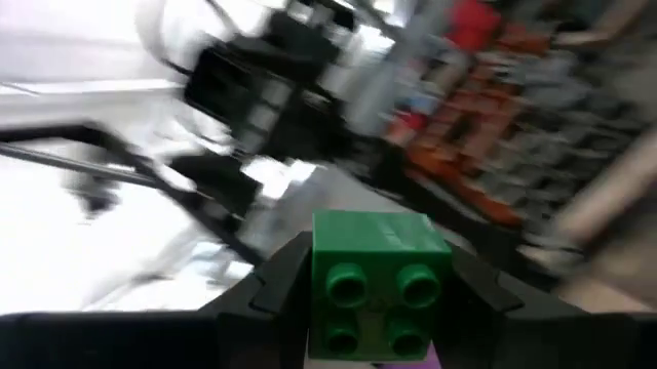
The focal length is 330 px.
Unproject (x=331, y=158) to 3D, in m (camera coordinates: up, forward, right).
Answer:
(0.030, 0.354, 0.002)

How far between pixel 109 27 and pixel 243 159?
229.0cm

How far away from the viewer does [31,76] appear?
1773 mm

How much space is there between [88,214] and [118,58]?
4.402 ft

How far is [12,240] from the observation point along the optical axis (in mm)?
2273

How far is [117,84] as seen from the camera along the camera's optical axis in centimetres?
218.1

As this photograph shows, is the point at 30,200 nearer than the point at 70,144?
No

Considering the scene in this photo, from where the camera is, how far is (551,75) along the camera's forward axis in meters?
1.871

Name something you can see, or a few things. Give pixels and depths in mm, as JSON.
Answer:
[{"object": "green brick", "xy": [375, 284], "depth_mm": 79}]

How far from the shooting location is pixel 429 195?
619 millimetres

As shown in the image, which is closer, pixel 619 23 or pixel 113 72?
pixel 619 23

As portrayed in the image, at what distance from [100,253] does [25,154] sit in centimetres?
273.2

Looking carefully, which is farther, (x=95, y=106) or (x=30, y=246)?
(x=30, y=246)

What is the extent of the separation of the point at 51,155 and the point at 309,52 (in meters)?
0.725

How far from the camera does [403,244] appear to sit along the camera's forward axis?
79 millimetres

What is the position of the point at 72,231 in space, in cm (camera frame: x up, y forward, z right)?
(-35.0, 259.6, -203.2)

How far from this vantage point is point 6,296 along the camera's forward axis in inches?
92.37

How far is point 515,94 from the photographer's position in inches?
76.57
